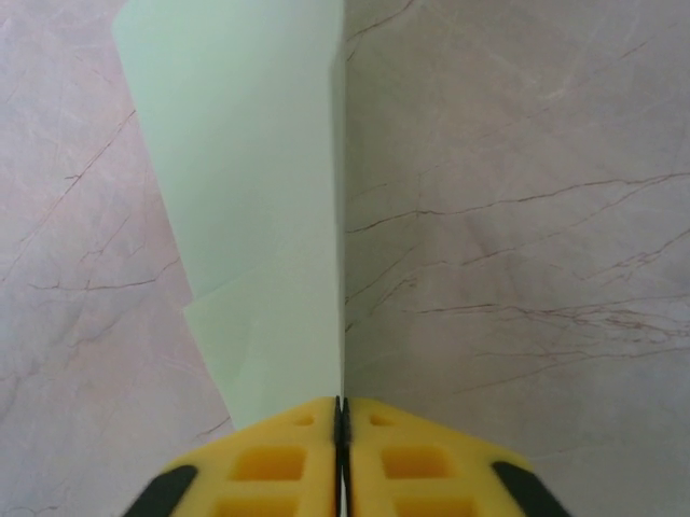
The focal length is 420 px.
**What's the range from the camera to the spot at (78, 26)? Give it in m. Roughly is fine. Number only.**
0.15

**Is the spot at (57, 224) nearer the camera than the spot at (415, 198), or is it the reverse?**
spot at (415, 198)

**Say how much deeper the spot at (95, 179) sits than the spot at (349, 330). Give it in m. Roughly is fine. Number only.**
0.04

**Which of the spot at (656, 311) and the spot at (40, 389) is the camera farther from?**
spot at (40, 389)

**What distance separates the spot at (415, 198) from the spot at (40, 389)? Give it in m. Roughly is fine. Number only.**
0.15

